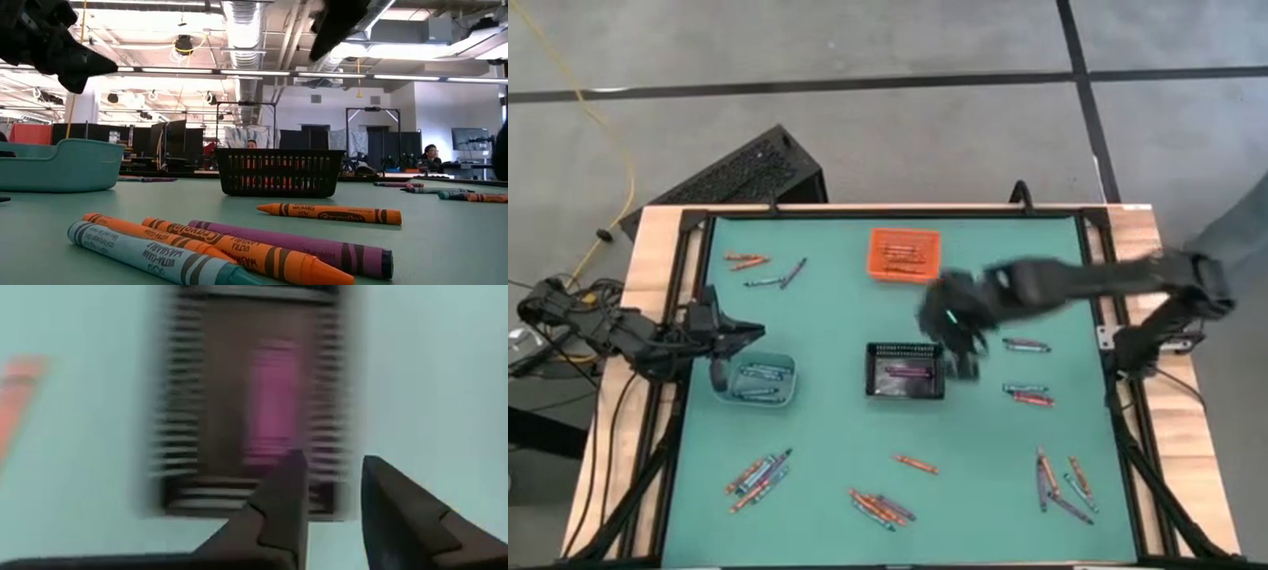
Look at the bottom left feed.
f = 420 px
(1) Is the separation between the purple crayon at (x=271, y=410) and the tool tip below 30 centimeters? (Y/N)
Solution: Y
